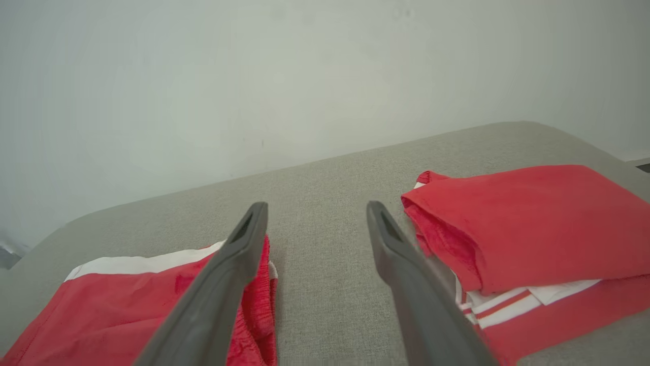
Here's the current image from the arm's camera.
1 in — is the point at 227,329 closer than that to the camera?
No.

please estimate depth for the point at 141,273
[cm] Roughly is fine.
27 cm.

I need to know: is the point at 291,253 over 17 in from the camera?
No.

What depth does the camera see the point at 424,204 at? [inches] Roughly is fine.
9 in.

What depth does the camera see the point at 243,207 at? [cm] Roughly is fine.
37 cm.

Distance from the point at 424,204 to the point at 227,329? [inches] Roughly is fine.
8 in.

